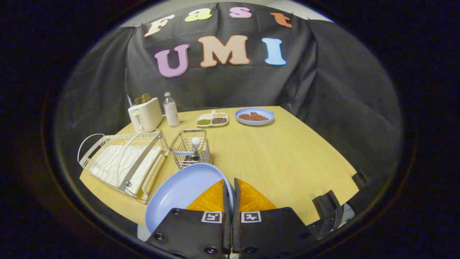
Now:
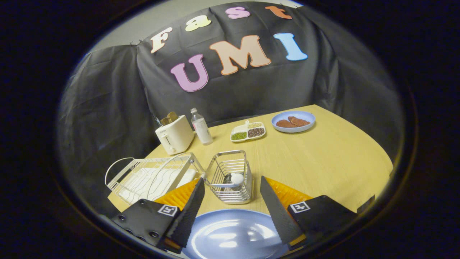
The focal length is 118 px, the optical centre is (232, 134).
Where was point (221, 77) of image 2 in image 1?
[199, 68]
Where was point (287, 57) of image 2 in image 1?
[266, 60]
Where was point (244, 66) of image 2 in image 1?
[223, 61]
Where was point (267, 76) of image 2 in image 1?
[242, 74]
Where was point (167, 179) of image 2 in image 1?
[134, 154]
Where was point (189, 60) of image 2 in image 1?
[175, 48]
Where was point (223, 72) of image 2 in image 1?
[202, 63]
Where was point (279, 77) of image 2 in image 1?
[252, 77]
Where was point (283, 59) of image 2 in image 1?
[261, 62]
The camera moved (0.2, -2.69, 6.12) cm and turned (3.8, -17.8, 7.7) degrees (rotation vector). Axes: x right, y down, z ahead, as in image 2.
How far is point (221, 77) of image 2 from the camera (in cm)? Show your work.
In image 1: (199, 68)
Lens distortion: too large to triangulate
Depth ≈ 70.6 cm
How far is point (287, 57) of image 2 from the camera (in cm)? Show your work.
In image 1: (266, 60)
Lens distortion: too large to triangulate
Depth ≈ 54.8 cm
